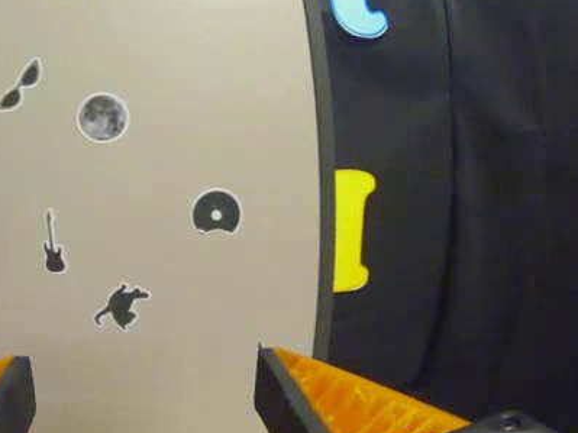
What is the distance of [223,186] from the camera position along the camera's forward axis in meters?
0.414

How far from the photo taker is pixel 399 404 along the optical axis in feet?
0.391

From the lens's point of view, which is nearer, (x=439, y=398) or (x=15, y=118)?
(x=15, y=118)

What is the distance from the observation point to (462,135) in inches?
38.99

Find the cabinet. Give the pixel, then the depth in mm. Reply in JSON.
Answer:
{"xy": [131, 194], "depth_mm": 385}

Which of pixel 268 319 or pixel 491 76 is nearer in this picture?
pixel 268 319

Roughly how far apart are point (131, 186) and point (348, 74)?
0.761 metres

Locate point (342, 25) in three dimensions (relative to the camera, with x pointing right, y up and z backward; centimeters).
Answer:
(14.8, 47.8, -98.3)

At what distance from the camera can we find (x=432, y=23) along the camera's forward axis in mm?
1021

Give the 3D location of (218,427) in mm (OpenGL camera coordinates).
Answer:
(-55, -256, -447)

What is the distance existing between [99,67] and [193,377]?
0.347 meters

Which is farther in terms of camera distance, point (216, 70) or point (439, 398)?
point (439, 398)

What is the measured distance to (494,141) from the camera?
3.005ft

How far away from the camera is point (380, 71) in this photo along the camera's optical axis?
104.3 cm

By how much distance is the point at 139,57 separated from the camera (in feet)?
1.240

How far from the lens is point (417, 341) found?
109.3 centimetres

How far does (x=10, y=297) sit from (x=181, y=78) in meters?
0.276

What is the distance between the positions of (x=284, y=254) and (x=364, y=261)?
0.690 m
